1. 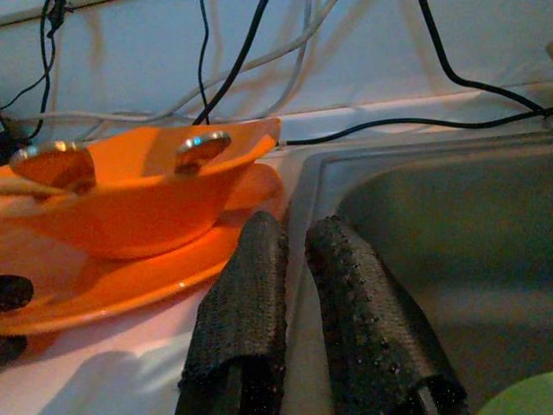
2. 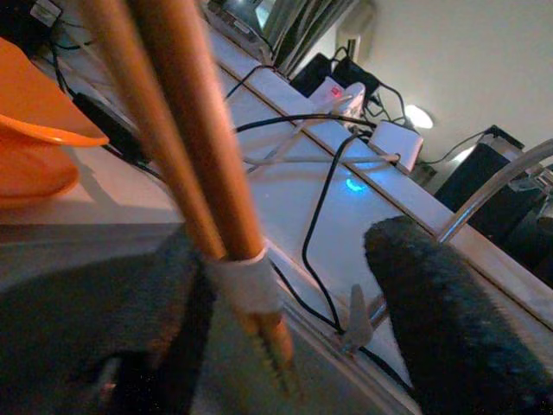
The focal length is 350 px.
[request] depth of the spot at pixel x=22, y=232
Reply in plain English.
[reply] The spot at pixel x=22, y=232 sits about 0.205 m away.
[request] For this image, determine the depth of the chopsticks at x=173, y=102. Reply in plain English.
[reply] I'd estimate 0.049 m.
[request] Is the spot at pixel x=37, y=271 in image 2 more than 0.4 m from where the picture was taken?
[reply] No
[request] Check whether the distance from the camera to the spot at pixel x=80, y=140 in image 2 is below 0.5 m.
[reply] Yes
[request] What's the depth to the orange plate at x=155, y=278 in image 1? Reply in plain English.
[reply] About 0.181 m.
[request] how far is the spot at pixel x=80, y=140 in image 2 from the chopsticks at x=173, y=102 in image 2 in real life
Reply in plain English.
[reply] Straight line: 0.204 m.
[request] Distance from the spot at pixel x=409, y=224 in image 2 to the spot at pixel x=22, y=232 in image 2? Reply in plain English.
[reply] Best guess: 0.219 m.
